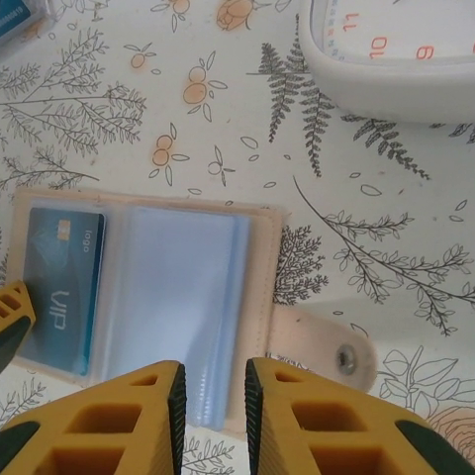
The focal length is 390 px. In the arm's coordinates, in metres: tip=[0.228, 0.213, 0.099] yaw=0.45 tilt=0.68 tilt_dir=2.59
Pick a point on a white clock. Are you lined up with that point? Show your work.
White clock: pixel (394, 59)
Spot straight below the gripper: (293, 332)
Error right in the picture ≈ 0.044 m
Error up in the picture ≈ 0.100 m
Picture right, in the arm's axes = (cos(yaw), sin(yaw)) = (cos(0.45), sin(0.45)) = (0.900, 0.435)
Picture up, in the arm's axes = (-sin(yaw), cos(yaw)) = (-0.435, 0.900)
Move = error right × picture right + error up × picture up = 0.044 × (0.900, 0.435) + 0.100 × (-0.435, 0.900) = (-0.004, 0.109) m
Target = tip + move = (0.228, 0.213) + (-0.004, 0.109) = (0.224, 0.322) m
Length of the move = √((-0.004)² + 0.109²) = 0.109 m
Lined up (within 0.02 m)? 0.109 ≥ 0.02, so no
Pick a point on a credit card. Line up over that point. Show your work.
Credit card: pixel (64, 241)
Spot straight below the gripper: (293, 332)
Error right in the picture ≈ -0.124 m
Error up in the picture ≈ 0.043 m
Picture right, in the arm's axes = (cos(yaw), sin(yaw)) = (cos(0.45), sin(0.45)) = (0.900, 0.435)
Picture up, in the arm's axes = (-sin(yaw), cos(yaw)) = (-0.435, 0.900)
Move = error right × picture right + error up × picture up = -0.124 × (0.900, 0.435) + 0.043 × (-0.435, 0.900) = (-0.130, -0.015) m
Target = tip + move = (0.228, 0.213) + (-0.130, -0.015) = (0.098, 0.198) m
Length of the move = √((-0.130)² + (-0.015)²) = 0.131 m
Lined up already (within 0.02 m)? 0.131 ≥ 0.02, so no
